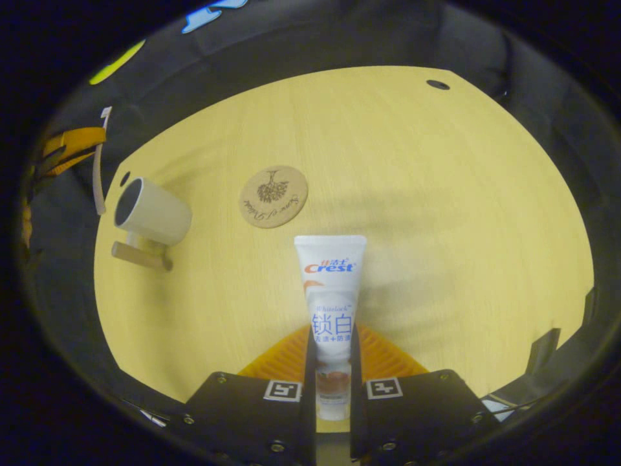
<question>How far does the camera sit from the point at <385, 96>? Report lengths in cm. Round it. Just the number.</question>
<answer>29</answer>
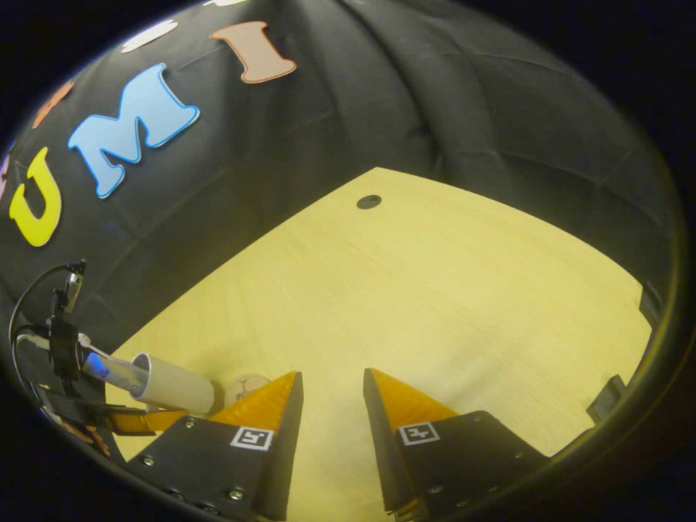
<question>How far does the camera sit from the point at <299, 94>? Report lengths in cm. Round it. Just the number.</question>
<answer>43</answer>
